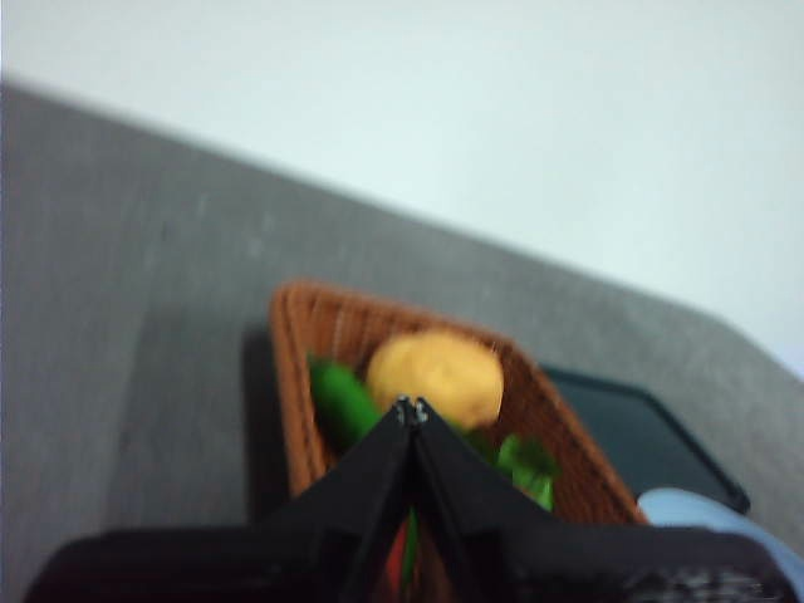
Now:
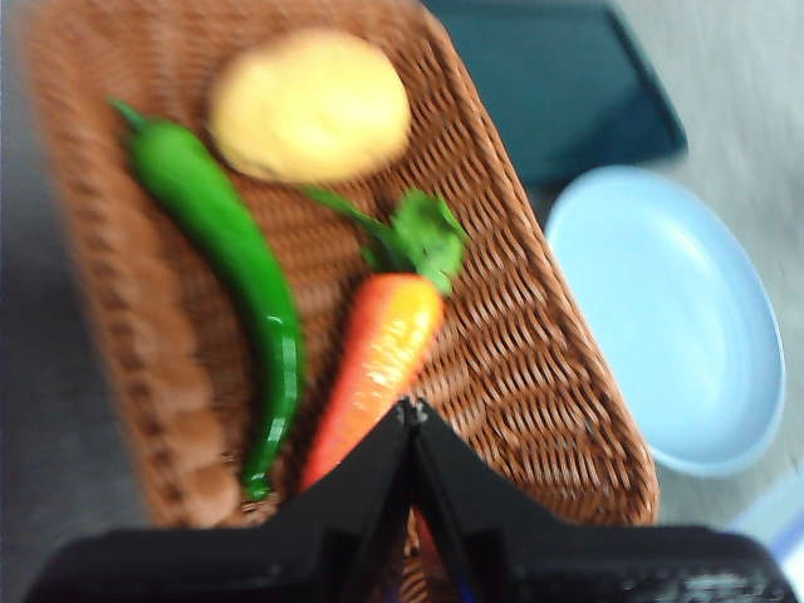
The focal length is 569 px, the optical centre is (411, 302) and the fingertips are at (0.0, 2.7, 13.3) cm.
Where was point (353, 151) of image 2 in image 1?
[463, 397]
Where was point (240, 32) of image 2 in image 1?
[392, 329]
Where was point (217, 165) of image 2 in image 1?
[366, 395]
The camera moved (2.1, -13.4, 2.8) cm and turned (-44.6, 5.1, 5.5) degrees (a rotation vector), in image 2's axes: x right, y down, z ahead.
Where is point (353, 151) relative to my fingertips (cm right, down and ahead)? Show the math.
In image 1: (463, 397)
Lens distortion: small
With the camera's turn undone = (463, 397) rotated by (44.6, -5.1, -5.5) degrees = (400, -101)
Parallax in y = -101 - 151 = -252 px
Pixels from centre = -101 - 302 = -403 px
Depth = (focal length · move down - pixels from centre · move ahead) / parallax = (569 · (-13.4) - (-403) · 2.8) / (-252) = (-7624.6 - (-1128.4)) / (-252) = -6496.2 / (-252) = 25.8 cm
Right of the camera = (x - centre x) · depth / focal length = (353 - 411) · 25.8 / 569 = -2.6 cm
Down from the camera = (y - centre y) · depth / focal length = (151 - 302) · 25.8 / 569 = -6.8 cm
From the fingertips = (right, down, depth) - fingertips = (-2.6, -6.8, 25.8) - (0.0, 2.7, 13.3) = (-2.6, -9.5, 12.5) cm
Would closing now pinch that exact spot? no
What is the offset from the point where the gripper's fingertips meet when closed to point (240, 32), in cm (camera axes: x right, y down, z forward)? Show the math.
In image 1: (392, 329)
Lens distortion: small
With the camera's turn undone = (392, 329) rotated by (44.6, -5.1, -5.5) degrees = (299, -204)
Parallax in y = -204 - 32 = -236 px
Pixels from centre = -204 - 302 = -506 px
Depth = (focal length · move down - pixels from centre · move ahead) / parallax = (569 · (-13.4) - (-506) · 2.8) / (-236) = (-7624.6 - (-1416.8)) / (-236) = -6207.8 / (-236) = 26.3 cm
Right of the camera = (x - centre x) · depth / focal length = (240 - 411) · 26.3 / 569 = -7.9 cm
Down from the camera = (y - centre y) · depth / focal length = (32 - 302) · 26.3 / 569 = -12.5 cm
From the fingertips = (right, down, depth) - fingertips = (-7.9, -12.5, 26.3) - (0.0, 2.7, 13.3) = (-7.9, -15.2, 13.0) cm
Would closing now pinch that exact spot? no
